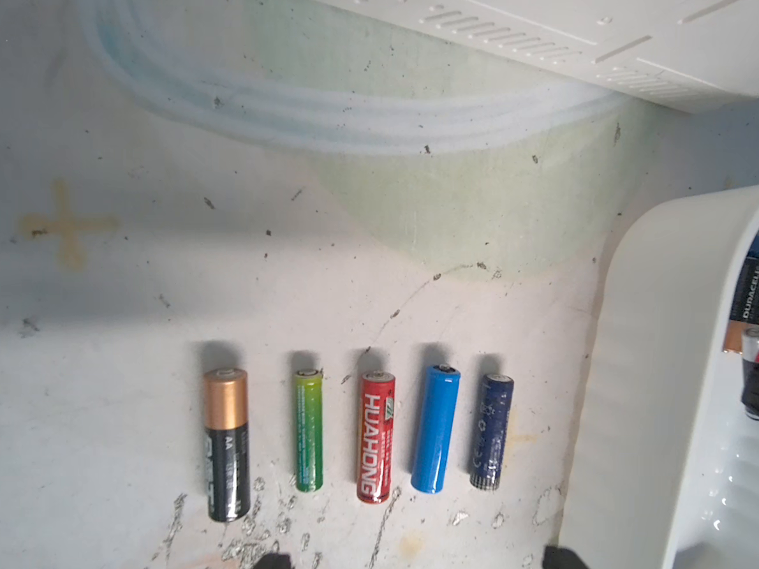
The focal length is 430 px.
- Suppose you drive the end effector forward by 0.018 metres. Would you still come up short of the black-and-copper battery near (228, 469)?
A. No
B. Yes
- B
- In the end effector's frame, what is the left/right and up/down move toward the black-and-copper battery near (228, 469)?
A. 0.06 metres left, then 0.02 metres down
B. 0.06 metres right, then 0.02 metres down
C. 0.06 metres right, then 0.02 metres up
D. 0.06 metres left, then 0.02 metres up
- A
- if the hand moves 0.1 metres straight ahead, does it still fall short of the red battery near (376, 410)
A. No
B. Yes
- A
